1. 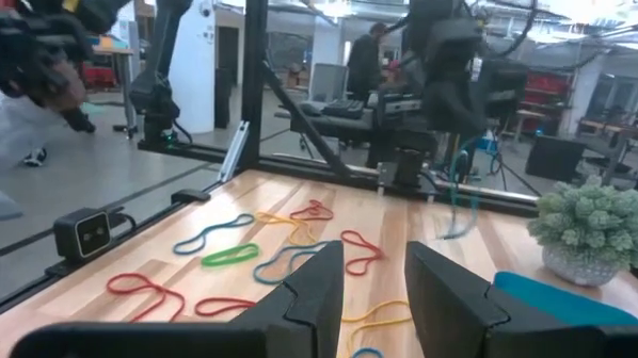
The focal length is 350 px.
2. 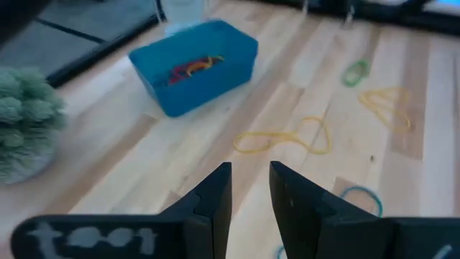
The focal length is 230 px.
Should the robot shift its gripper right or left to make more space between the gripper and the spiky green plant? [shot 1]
left

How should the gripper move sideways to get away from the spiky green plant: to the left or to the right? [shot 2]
right

